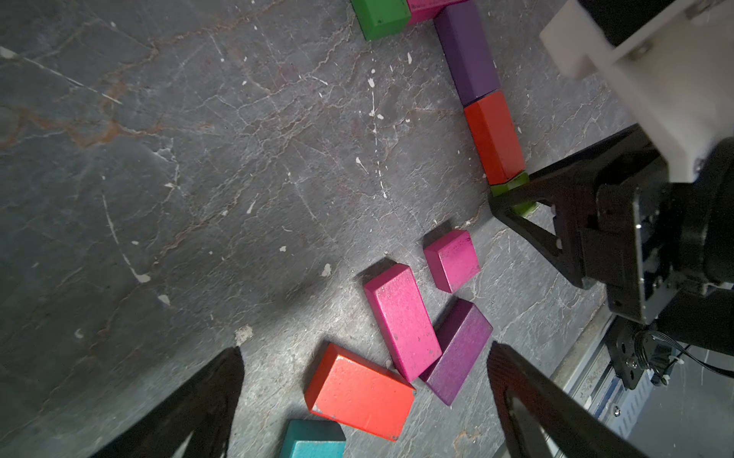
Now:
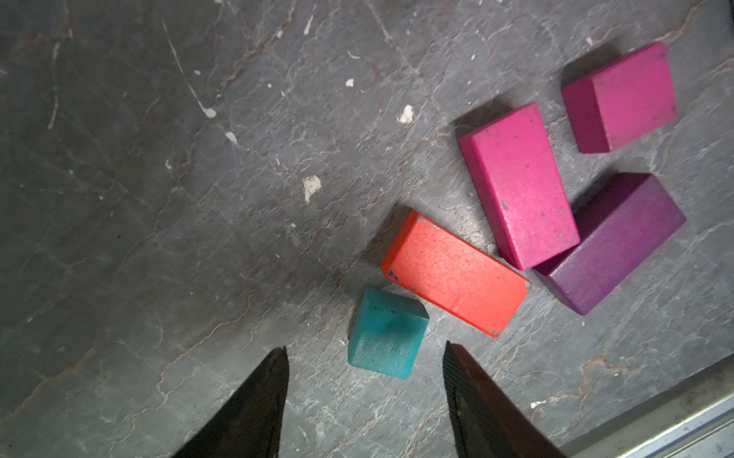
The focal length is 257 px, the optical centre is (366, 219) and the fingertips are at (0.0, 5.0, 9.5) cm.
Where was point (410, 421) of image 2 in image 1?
out of view
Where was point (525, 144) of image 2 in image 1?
[405, 293]
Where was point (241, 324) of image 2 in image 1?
out of view
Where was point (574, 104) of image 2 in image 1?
[430, 260]
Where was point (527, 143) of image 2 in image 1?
[406, 293]
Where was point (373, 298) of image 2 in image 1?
[296, 432]
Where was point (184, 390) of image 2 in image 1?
out of view
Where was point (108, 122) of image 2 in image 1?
[4, 295]
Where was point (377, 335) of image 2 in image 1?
out of view
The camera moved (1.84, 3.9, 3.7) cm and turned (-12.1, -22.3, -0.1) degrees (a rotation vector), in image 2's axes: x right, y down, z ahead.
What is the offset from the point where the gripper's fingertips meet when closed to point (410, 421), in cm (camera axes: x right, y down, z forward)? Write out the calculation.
Match in image 1: out of view, so can't triangulate
Estimated depth ≈ 14.2 cm
Right of the camera ≈ 2.4 cm
Down from the camera ≈ 10.5 cm
Offset = (right, down, depth) − fingertips = (2.4, 10.5, 14.2) − (0.0, 5.0, 9.5) = (2.4, 5.5, 4.7) cm
If I closed now, would that point be between the fingertips? no
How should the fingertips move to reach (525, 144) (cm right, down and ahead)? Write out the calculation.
Match in image 1: (405, 293)
Lens distortion: small, but non-square pixels can throw off triangulation
Estimated depth ≈ 10.3 cm
Right of the camera ≈ 6.4 cm
Down from the camera ≈ -2.8 cm
Offset = (right, down, depth) − fingertips = (6.4, -2.8, 10.3) − (0.0, 5.0, 9.5) = (6.4, -7.8, 0.8) cm
If I closed now, would that point be between the fingertips? no
